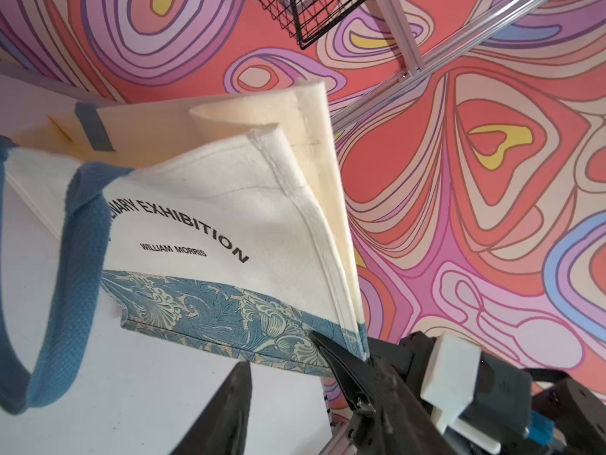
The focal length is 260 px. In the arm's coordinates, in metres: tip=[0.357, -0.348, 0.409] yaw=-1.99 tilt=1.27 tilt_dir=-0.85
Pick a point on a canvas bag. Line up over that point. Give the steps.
Canvas bag: at (211, 178)
Spot straight below the gripper: (23, 401)
Offset right in the image ~ -0.039 m, after correcting for the viewing angle (in raw pixels, the point is right of the landing spot)
Offset up in the image ~ 0.080 m
Image right, in the arm's axes = (cos(yaw), sin(yaw)) = (cos(-1.99), sin(-1.99)) = (-0.407, -0.913)
Image up, in the arm's axes = (-sin(yaw), cos(yaw)) = (0.913, -0.407)
Move = offset right * image right + offset up * image up = -0.039 * (-0.407, -0.913) + 0.080 * (0.913, -0.407) = (0.089, 0.003) m
Target = tip + move = (0.357, -0.348) + (0.089, 0.003) = (0.446, -0.345) m
Length of the move = sqrt(0.089**2 + 0.003**2) = 0.089 m
Already lined up (within 0.02 m)? 0.089 >= 0.02, so no
